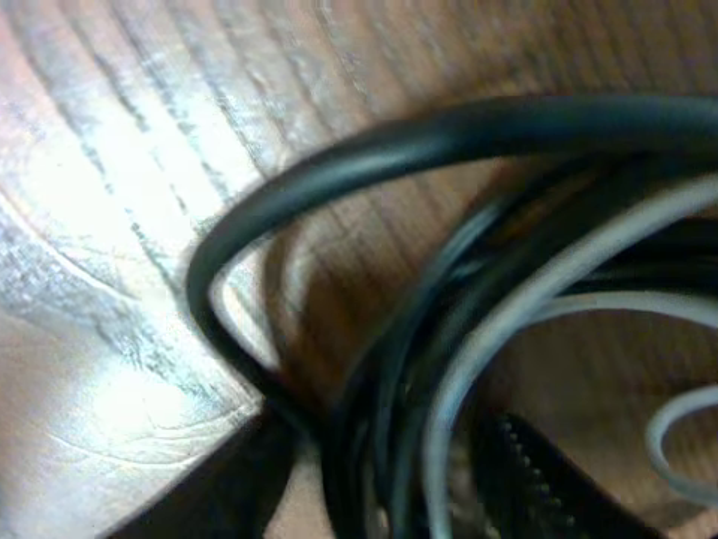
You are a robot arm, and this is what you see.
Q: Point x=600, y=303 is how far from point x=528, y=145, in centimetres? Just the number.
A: 3.1
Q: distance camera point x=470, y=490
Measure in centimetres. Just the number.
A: 10.2
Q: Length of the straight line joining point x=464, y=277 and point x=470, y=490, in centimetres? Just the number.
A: 4.9
